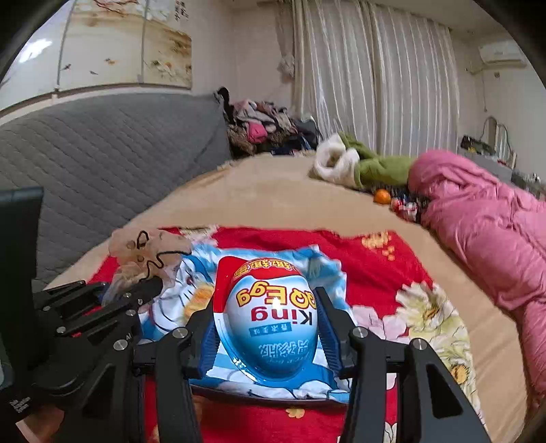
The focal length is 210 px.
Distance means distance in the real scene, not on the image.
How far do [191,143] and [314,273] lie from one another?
3.776 feet

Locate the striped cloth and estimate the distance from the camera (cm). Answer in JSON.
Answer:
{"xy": [177, 306], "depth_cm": 33.4}

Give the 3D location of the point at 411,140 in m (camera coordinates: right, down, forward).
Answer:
(1.716, -1.192, 1.934)

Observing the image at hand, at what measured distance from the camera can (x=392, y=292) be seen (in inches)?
12.78

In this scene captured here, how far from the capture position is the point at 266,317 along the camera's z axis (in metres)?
0.073

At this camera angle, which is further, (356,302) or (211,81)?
(211,81)

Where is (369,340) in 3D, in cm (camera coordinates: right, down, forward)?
(3.6, 3.8, 6.5)

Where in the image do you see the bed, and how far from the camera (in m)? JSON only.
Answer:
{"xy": [273, 197], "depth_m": 0.777}

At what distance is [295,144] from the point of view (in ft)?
5.667

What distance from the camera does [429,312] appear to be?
280mm

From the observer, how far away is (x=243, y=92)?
2.129 m

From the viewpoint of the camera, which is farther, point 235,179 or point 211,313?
point 235,179

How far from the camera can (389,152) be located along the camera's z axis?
2.081 meters

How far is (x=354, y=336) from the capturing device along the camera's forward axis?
68 millimetres

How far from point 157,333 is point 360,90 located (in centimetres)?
262.4

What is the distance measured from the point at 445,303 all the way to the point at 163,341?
40.3 centimetres

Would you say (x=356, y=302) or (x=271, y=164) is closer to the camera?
(x=356, y=302)

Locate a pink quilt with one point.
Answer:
(478,218)

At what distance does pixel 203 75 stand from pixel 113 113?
1256 millimetres

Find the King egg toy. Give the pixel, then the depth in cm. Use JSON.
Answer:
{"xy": [269, 321], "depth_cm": 7.3}

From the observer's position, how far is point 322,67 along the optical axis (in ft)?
5.683
